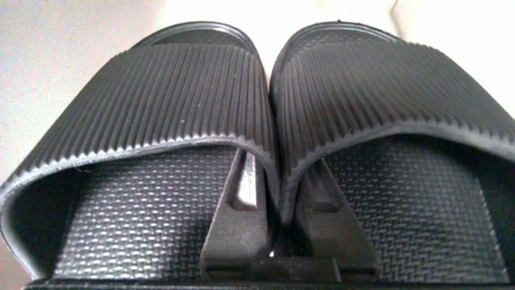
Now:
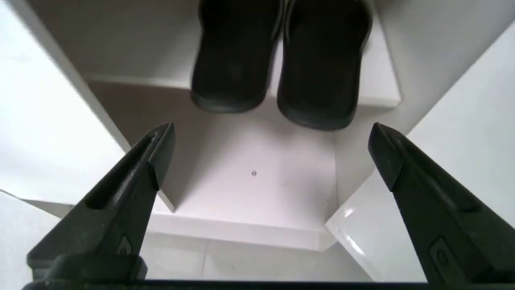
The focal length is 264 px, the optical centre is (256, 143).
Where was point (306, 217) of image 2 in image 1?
out of view
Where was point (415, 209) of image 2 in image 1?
on the gripper
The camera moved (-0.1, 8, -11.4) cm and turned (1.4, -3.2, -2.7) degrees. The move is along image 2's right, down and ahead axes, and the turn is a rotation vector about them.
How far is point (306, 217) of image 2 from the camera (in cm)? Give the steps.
In image 1: out of view, so can't triangulate
Estimated depth ~ 37.2 cm
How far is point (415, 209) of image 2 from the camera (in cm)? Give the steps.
In image 1: it moves with the camera, so can't triangulate
Estimated depth ~ 9.6 cm
